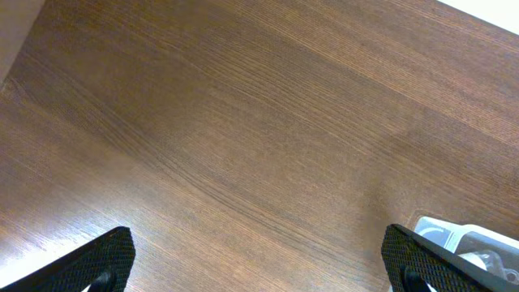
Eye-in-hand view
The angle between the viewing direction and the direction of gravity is 6°.
